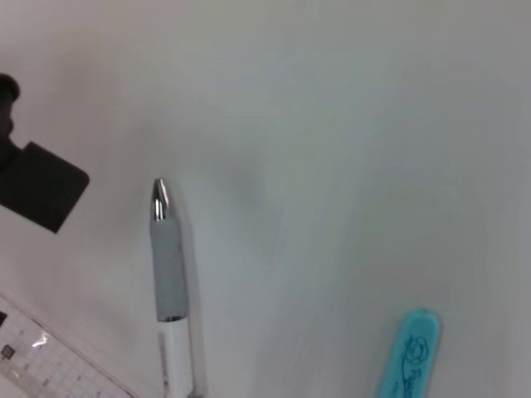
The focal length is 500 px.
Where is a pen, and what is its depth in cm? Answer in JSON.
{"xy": [164, 224], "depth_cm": 19.8}
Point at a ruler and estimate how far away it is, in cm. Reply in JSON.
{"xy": [43, 366], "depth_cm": 21.1}
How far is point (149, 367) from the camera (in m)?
0.210
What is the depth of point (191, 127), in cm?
20.3
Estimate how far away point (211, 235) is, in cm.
20.6
